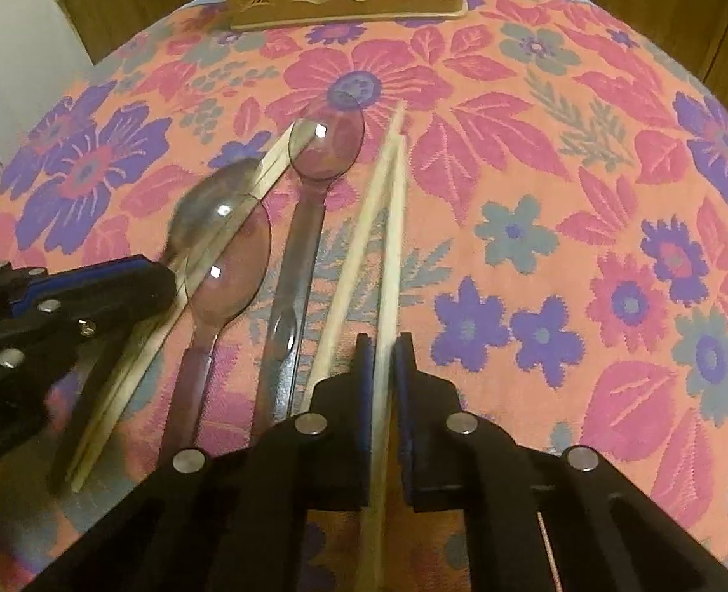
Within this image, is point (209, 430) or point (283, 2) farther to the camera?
point (283, 2)

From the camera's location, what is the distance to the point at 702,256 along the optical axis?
134 millimetres

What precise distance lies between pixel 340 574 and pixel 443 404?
71 mm

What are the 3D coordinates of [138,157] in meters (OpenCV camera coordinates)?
(-0.132, -0.076, 0.189)

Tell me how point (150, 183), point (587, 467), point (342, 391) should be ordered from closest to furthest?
point (587, 467)
point (342, 391)
point (150, 183)

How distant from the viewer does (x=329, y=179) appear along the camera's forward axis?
0.17 m

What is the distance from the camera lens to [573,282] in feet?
0.45

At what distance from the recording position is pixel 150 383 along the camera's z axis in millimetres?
134

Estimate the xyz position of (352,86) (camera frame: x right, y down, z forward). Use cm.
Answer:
(-0.7, -11.6, 19.5)

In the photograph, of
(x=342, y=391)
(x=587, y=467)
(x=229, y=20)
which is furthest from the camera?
(x=229, y=20)

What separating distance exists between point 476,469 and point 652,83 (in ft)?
0.92

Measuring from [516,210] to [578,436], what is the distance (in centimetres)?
9.4

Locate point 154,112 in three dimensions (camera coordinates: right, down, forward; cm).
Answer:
(-13.9, -11.5, 20.6)

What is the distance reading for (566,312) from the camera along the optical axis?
132 millimetres

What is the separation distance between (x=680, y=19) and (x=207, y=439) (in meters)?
0.64

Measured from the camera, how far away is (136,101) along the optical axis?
0.22 metres

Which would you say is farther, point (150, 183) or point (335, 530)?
point (150, 183)

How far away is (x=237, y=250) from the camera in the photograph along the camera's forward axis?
150 mm

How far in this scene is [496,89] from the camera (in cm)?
18.7

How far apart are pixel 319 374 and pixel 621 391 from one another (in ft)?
0.36

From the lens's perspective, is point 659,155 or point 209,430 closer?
point 209,430

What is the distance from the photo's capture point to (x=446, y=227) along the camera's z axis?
0.498ft

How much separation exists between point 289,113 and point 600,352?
187mm
